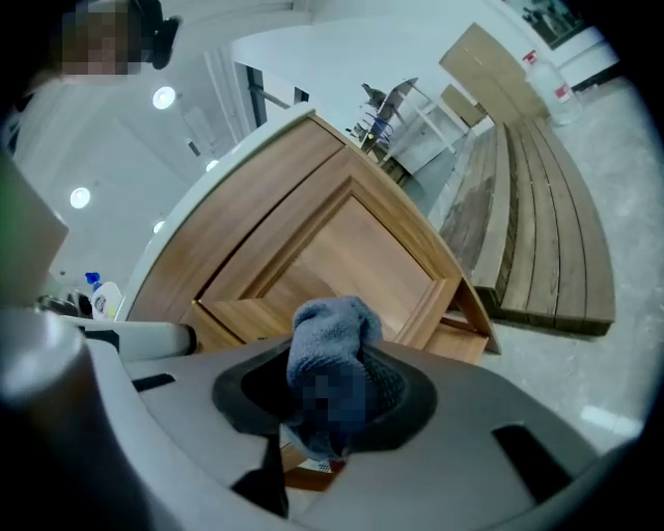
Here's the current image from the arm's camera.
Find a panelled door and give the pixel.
(342, 244)
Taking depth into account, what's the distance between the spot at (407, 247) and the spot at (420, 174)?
Approximately 73.2 inches.
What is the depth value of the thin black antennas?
I don't see any thin black antennas in this image.
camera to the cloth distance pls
Approximately 2.6 inches.
